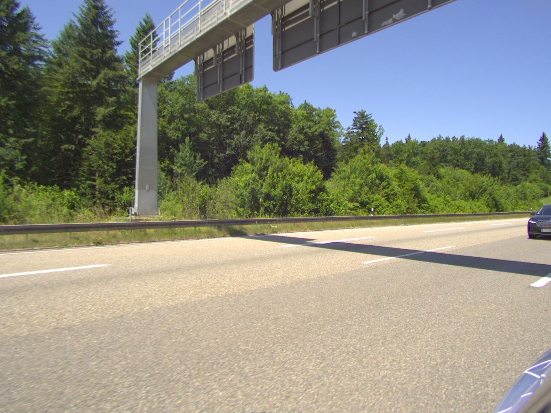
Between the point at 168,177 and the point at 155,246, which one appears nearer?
the point at 155,246

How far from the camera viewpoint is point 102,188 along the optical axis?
1460 inches

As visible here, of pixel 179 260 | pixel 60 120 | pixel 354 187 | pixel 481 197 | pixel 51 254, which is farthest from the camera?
pixel 481 197

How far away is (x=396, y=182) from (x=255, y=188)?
1806cm

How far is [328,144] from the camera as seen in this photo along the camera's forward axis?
63.6 metres

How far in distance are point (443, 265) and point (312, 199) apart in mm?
18292

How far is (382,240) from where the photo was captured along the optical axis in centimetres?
1442

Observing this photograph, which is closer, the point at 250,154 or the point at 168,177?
the point at 250,154

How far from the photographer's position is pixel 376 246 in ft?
40.9

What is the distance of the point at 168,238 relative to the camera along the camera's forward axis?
14.3 m

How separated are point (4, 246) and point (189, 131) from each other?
33.9 m

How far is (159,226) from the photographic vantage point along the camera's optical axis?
1443cm

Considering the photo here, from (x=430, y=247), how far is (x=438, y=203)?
3064cm

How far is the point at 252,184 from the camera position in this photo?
2409 cm

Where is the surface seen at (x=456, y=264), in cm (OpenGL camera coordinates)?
(449, -139, -872)

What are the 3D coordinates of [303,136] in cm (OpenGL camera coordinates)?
(475, 1129, -5753)

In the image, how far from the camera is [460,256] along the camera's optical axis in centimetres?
1017

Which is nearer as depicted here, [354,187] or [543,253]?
[543,253]

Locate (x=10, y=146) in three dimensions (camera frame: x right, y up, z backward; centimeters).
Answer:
(-2498, 545, -3119)

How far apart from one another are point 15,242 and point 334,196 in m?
21.8

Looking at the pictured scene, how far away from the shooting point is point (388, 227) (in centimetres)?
2284

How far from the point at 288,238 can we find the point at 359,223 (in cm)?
1024

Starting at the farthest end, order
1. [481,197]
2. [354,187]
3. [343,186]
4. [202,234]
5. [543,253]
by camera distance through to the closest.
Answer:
1. [481,197]
2. [343,186]
3. [354,187]
4. [202,234]
5. [543,253]
